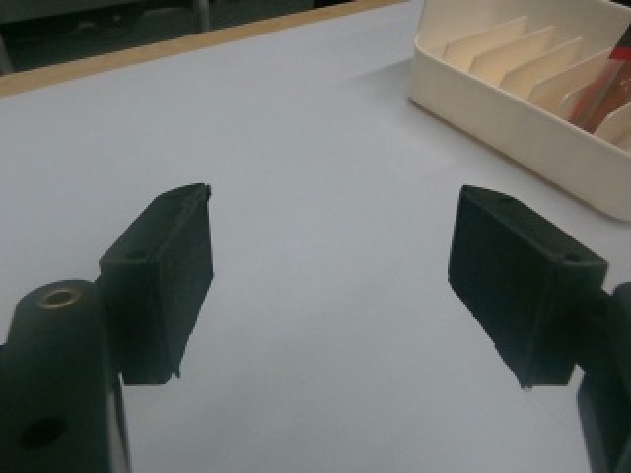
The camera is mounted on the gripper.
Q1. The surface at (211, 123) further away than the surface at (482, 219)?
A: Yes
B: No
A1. A

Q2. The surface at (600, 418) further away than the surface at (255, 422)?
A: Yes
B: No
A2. B

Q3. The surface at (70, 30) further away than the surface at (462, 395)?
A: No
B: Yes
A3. B

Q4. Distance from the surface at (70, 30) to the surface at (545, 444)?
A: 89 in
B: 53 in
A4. A

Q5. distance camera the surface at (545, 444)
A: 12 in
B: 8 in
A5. B

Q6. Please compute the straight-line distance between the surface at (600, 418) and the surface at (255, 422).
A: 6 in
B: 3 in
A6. A

